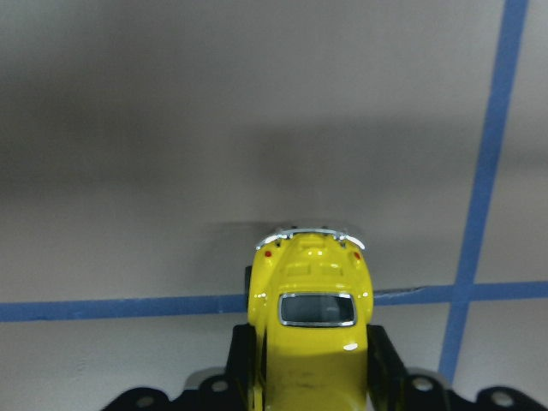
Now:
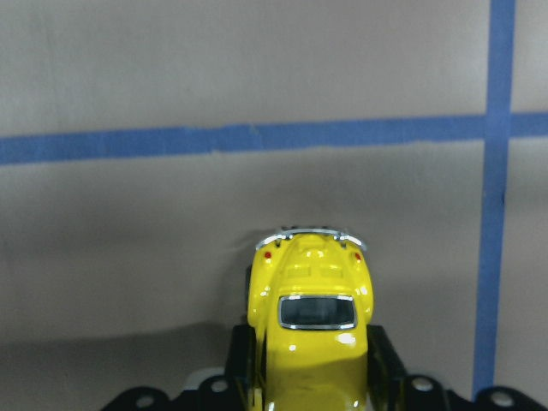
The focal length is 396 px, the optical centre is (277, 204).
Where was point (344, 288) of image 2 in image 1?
moved
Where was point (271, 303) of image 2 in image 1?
moved
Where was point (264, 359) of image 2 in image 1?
moved
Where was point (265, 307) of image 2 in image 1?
moved
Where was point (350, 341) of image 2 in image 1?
moved
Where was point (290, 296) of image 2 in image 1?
moved
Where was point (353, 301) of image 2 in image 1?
moved
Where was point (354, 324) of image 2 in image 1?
moved
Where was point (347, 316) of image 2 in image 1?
moved
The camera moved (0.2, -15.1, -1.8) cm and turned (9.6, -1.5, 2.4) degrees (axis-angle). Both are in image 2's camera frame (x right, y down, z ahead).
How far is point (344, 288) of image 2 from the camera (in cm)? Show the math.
In image 1: it moved, so can't triangulate
Depth ≈ 14.1 cm
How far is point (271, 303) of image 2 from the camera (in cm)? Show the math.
In image 1: it moved, so can't triangulate
Depth ≈ 13.8 cm
